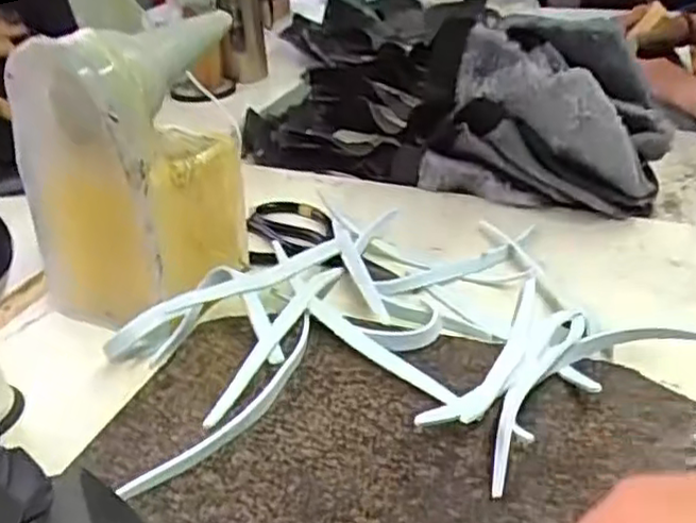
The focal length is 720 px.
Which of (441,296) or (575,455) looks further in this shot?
(441,296)

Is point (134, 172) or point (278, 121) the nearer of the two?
point (134, 172)

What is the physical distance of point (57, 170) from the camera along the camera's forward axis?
49.3cm

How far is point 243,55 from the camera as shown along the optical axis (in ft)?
3.517

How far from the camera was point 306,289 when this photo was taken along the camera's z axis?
51.8 centimetres

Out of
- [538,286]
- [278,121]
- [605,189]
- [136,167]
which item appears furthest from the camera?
[278,121]

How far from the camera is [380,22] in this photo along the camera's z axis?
1.238m

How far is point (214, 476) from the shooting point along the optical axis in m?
0.391

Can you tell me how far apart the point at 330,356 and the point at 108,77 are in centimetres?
22.6

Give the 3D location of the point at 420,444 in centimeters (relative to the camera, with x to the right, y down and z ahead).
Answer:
(4.1, 10.3, 40.4)

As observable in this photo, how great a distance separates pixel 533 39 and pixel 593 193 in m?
0.150

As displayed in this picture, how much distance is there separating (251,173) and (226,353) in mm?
353

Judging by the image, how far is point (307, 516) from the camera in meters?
0.364

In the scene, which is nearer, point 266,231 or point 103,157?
point 103,157

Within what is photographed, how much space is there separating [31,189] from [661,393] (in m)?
0.441

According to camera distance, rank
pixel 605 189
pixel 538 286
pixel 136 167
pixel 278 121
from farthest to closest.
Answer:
1. pixel 278 121
2. pixel 605 189
3. pixel 538 286
4. pixel 136 167

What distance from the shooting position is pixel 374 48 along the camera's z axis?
817 millimetres

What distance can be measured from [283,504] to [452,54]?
0.467 metres

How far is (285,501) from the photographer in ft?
1.225

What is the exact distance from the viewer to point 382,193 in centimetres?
76.0

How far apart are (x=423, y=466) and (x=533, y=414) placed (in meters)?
0.077

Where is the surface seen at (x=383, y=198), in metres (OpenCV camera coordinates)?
(0.037, -0.067, 0.762)

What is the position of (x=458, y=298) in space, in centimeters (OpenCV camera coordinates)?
(8.6, 2.8, 55.7)
